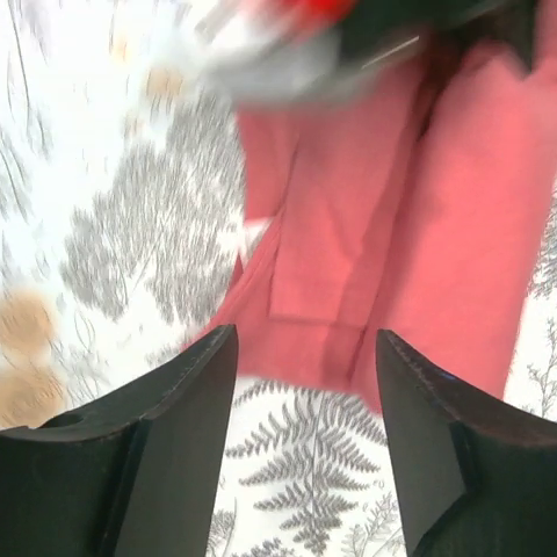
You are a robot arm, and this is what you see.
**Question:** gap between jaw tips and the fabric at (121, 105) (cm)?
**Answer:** 16.6 centimetres

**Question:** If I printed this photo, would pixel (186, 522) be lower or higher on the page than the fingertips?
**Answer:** lower

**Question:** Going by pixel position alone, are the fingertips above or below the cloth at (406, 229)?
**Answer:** below

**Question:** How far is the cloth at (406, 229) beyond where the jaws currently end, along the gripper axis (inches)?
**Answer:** 3.1 inches

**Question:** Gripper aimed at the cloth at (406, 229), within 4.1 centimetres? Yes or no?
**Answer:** no

